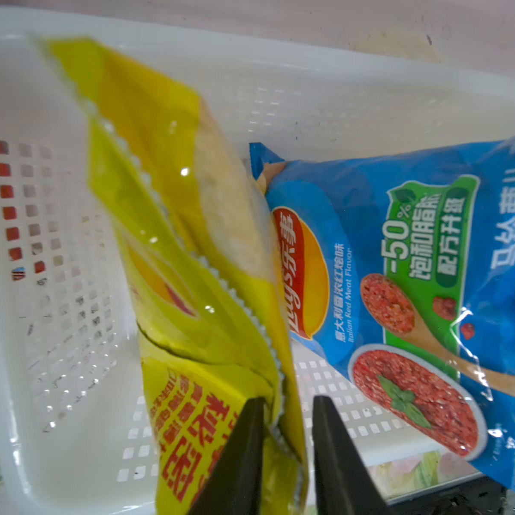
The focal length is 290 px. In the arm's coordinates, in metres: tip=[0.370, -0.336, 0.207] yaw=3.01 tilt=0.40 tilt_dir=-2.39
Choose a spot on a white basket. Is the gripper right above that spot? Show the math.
White basket: pixel (321, 102)
Going straight down, the gripper lands at: (289, 414)
Gap right in the image ~ 0.047 m
Gap up in the image ~ 0.121 m
Image right, in the arm's axes = (cos(yaw), sin(yaw)) = (cos(3.01), sin(3.01)) = (-0.991, 0.131)
Image up, in the arm's axes = (-sin(yaw), cos(yaw)) = (-0.131, -0.991)
Move = gap right * image right + gap up * image up = 0.047 * (-0.991, 0.131) + 0.121 * (-0.131, -0.991) = (-0.062, -0.114) m
Goal = tip + move = (0.370, -0.336) + (-0.062, -0.114) = (0.308, -0.450) m
Length of the move = sqrt((-0.062)**2 + (-0.114)**2) = 0.130 m
Lined up (within 0.02 m)? 0.130 >= 0.02, so no
